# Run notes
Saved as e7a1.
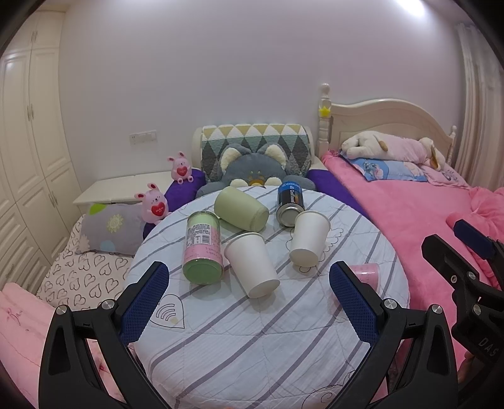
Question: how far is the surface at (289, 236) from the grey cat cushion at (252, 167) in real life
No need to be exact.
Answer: Roughly 64 centimeters.

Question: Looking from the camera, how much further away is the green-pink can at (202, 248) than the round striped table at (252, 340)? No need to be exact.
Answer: Something like 7 centimeters.

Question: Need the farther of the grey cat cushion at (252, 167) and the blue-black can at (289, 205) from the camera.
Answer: The grey cat cushion is farther.

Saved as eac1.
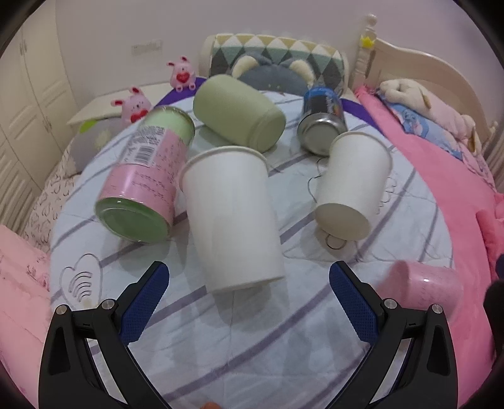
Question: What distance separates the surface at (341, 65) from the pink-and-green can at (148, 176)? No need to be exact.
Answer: Looks like 101 centimeters.

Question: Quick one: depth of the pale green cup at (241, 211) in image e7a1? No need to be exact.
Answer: Around 39 centimeters.

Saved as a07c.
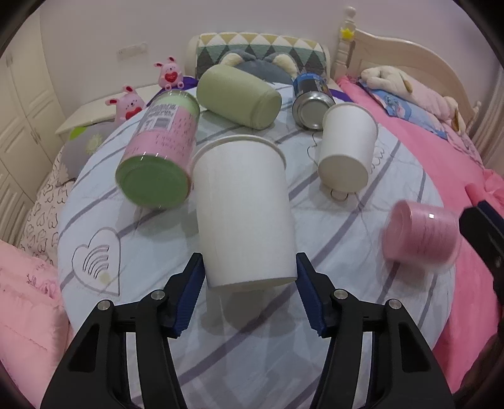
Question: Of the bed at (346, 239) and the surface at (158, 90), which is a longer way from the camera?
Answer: The farther one is the surface at (158, 90).

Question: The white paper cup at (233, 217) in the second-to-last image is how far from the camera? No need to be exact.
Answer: The depth is 11 centimeters.

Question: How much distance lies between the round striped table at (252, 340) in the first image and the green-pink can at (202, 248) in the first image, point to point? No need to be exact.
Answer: The distance is about 15 centimeters.

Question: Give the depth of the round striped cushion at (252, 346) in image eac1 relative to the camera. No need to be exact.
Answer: Depth: 11 centimeters.

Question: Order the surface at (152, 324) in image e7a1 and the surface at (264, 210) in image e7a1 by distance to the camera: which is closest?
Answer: The nearer one is the surface at (152, 324) in image e7a1.

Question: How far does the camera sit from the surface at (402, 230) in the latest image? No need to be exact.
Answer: The depth is 12 centimeters.

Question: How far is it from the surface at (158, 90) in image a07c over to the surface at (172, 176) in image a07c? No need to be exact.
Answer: Looks like 118 centimeters.

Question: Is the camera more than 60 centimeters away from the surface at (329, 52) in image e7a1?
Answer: Yes.

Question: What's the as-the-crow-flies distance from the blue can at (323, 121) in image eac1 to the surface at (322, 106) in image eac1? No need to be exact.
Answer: It's about 3 centimeters.

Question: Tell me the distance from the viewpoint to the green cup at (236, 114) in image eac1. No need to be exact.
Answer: 19 centimeters from the camera.

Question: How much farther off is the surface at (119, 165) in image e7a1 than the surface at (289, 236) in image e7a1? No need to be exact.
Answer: Roughly 92 centimeters.

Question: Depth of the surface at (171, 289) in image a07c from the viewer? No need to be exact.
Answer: Approximately 8 centimeters.

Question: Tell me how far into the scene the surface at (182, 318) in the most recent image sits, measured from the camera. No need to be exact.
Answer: Maybe 7 centimeters.

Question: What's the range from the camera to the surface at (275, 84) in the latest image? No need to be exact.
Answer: The camera is 35 centimeters from the surface at (275, 84) in the latest image.

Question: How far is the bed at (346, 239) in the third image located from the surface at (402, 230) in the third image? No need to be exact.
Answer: Roughly 5 centimeters.

